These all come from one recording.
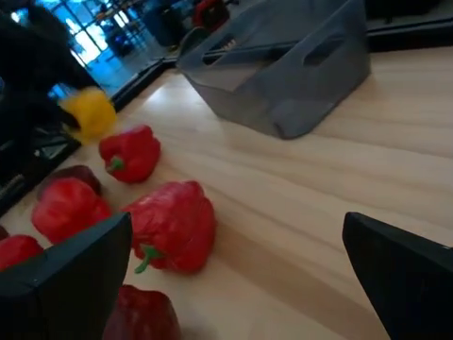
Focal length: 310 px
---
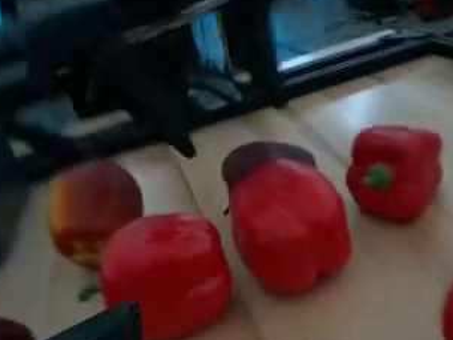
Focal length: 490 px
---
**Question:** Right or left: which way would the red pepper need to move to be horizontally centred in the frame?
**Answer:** Left.

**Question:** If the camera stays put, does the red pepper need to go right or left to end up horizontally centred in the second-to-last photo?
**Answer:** Right.

